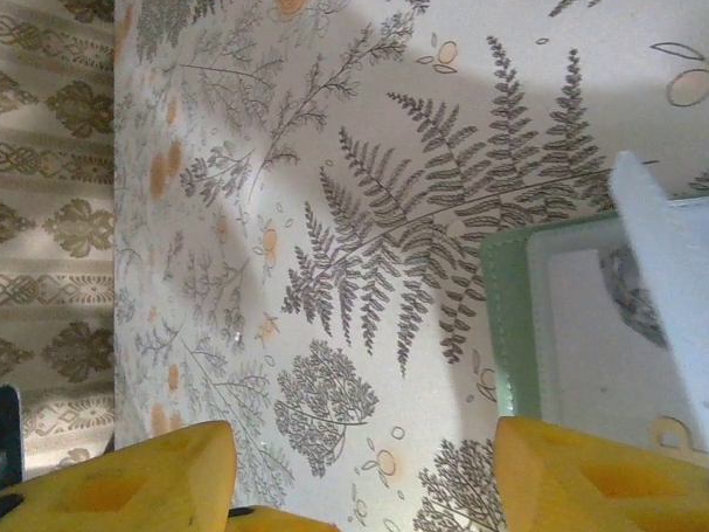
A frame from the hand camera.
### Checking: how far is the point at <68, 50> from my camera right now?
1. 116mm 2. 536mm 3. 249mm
2

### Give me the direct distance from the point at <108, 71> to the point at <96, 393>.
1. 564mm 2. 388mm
2

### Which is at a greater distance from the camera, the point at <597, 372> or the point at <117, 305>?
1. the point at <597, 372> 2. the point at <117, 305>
2

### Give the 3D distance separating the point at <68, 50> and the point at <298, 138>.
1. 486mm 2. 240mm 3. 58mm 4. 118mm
1

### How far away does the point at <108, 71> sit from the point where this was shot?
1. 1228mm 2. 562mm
2

